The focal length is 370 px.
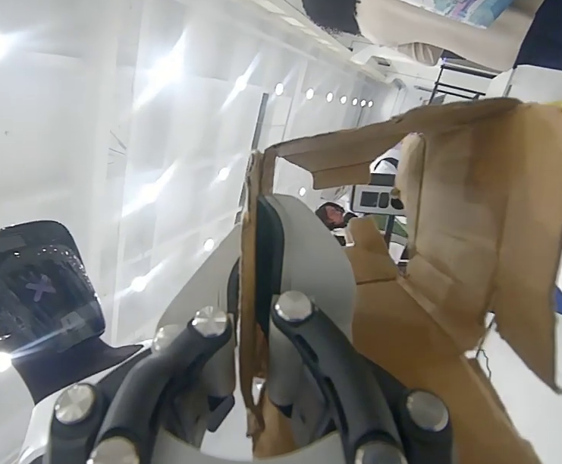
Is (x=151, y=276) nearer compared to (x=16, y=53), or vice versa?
(x=16, y=53)

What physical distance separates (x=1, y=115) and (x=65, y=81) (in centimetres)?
77.9

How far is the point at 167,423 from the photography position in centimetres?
7.2

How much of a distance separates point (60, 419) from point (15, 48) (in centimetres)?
443.4

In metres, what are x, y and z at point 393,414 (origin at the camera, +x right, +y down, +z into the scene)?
(0.023, 0.035, 0.074)

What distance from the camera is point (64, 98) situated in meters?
3.710

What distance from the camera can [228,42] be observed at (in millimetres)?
5486

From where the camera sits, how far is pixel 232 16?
5390mm

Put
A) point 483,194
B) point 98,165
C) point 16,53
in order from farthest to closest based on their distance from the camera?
point 98,165, point 16,53, point 483,194

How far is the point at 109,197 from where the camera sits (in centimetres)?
449.2

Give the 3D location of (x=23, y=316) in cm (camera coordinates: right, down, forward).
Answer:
(-35.2, 11.8, 47.4)

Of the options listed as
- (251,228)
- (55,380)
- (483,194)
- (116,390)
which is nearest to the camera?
(116,390)

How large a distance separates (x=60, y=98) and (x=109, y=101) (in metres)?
0.609

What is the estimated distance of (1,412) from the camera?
407.1cm

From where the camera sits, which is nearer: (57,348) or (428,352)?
(428,352)

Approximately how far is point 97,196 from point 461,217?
479.7 cm

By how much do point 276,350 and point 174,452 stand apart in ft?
0.113

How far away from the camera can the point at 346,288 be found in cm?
9.9

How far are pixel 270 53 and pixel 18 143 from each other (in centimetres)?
453.4

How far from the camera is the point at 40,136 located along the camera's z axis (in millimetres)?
3628

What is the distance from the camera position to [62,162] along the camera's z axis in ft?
12.757

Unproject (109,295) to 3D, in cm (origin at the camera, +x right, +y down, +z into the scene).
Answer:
(-227.2, 86.3, 486.2)

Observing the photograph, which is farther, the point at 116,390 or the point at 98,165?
the point at 98,165
